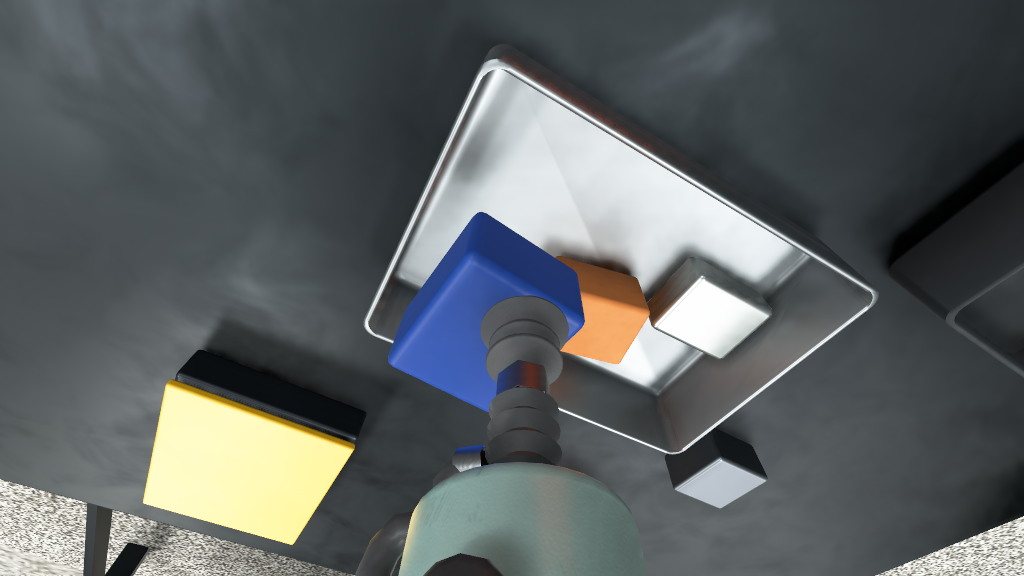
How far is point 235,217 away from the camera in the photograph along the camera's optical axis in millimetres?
239

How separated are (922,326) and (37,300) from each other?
547mm

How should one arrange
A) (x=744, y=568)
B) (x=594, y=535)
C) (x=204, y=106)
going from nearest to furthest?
(x=594, y=535) → (x=204, y=106) → (x=744, y=568)

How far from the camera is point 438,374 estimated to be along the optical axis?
0.444 ft

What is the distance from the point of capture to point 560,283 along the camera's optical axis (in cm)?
12.9

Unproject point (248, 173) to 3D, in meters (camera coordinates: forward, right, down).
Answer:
(0.224, -0.134, -0.058)

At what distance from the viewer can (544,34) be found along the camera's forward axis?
0.185m

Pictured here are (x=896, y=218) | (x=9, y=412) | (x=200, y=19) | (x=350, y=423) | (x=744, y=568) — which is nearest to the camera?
(x=200, y=19)

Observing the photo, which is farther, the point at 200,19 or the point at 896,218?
the point at 896,218

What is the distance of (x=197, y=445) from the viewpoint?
300 millimetres

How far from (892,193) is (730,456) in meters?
0.189

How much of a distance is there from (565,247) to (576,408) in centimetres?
9.2

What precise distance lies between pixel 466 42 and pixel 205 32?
0.112 metres

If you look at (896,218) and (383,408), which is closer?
(896,218)

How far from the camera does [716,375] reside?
0.859ft

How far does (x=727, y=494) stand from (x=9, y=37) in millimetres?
476

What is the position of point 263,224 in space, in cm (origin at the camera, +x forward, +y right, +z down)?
(24.0, -13.6, -3.5)

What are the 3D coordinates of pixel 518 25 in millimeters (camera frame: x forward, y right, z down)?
(184, 3, -110)

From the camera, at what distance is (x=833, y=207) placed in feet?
0.738

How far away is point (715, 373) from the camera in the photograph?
10.36 inches

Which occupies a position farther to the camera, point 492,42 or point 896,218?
point 896,218

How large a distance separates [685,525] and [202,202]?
0.452 meters

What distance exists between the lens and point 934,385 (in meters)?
0.294
